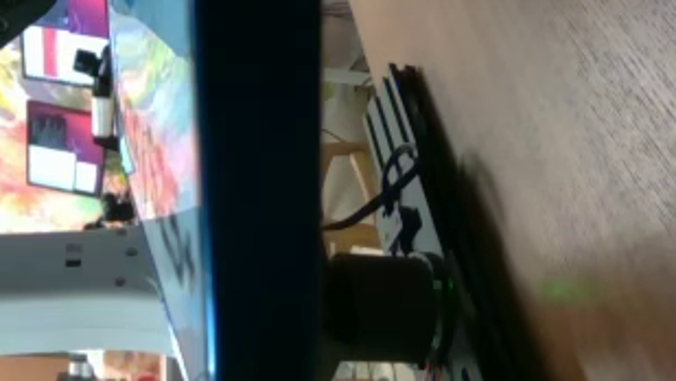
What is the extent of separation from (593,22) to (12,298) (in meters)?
0.314

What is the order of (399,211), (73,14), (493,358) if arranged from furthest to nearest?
(73,14) → (399,211) → (493,358)

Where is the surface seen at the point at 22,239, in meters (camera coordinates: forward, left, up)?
(0.353, 0.164, -0.026)

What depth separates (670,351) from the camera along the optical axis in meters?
0.305

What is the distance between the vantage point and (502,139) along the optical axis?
16.91 inches

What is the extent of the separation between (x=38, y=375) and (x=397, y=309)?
353.8 centimetres

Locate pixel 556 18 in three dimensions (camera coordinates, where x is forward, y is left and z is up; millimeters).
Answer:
(389, -115, 92)

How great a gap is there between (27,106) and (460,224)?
268.6 cm

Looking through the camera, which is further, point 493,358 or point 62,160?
point 62,160

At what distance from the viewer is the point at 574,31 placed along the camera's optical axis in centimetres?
37.5

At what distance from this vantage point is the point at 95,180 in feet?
9.527

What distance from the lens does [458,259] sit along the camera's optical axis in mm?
430

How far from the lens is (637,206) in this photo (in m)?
0.327

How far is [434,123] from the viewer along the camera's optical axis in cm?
51.1

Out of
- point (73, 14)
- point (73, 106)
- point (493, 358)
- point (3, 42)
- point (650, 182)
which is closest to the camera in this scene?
point (3, 42)

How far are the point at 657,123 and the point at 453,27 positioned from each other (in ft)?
0.660

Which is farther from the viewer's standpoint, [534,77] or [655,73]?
[534,77]

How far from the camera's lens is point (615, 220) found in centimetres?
34.0

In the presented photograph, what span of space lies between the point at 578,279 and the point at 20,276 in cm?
27.2

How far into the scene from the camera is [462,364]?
1.305 feet

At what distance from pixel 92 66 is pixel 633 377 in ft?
6.803

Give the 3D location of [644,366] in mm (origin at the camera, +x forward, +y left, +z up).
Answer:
(318, -127, -74)

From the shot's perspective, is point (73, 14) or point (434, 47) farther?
point (73, 14)
